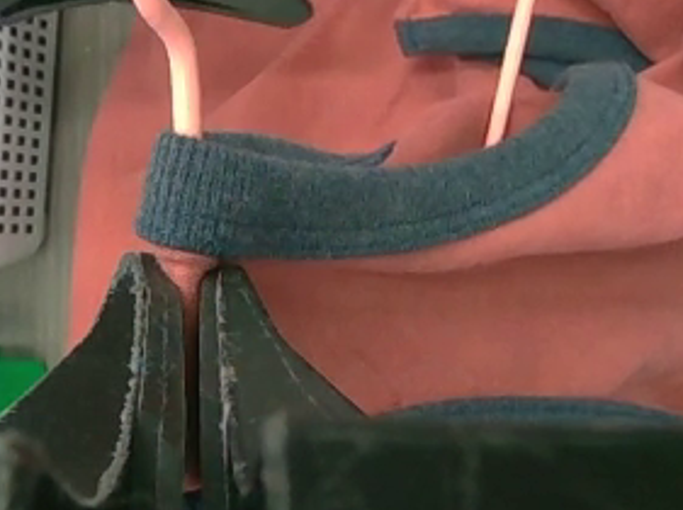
the surface at (424,47) distance to camera - 41.2 centimeters
closest between the surface at (8,268) and the surface at (659,49) - the surface at (659,49)
camera-to-surface at (601,297) distance - 26.4 centimeters
the surface at (557,23) z distance from camera - 38.6 centimeters
nearest pick (the surface at (18,270), the surface at (329,112)) - the surface at (329,112)
3D distance between the surface at (659,49) and the surface at (424,47) - 9.4 centimeters
distance the surface at (8,268) to the surface at (557,23) - 38.0 centimeters
the surface at (18,270) distance from the surface at (601,297) - 42.7 centimeters
